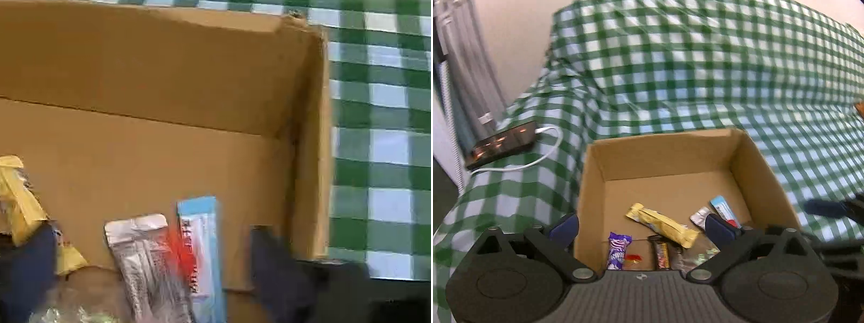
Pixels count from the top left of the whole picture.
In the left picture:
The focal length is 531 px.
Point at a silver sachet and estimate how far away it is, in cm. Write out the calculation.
Pixel: (152, 287)
Endpoints: (129, 305), (188, 293)
Size in the image = √((188 - 129)² + (305 - 293)²) = 60 px
Physical size ≈ 3.4 cm
Depth = focal length · physical size / size in the image = 531 · 3.4 / 60 = 30.1 cm
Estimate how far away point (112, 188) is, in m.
0.367
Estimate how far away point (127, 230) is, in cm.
33.1
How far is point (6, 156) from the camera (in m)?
0.395
